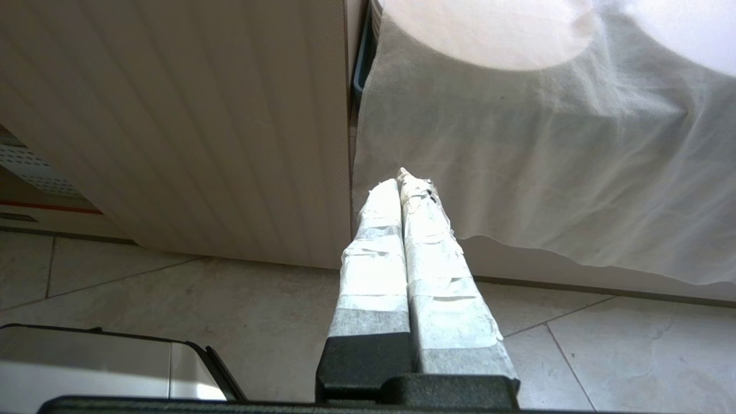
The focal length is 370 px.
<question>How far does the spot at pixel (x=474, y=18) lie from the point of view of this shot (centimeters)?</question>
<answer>36.4</answer>
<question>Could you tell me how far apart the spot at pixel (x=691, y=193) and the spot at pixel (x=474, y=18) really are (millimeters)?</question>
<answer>319</answer>
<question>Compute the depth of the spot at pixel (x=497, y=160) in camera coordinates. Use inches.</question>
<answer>15.7</answer>
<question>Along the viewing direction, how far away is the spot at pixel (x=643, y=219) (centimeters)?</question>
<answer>45.6</answer>
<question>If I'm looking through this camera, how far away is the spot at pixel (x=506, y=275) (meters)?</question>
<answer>0.670</answer>
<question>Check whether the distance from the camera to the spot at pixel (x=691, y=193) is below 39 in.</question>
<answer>yes</answer>
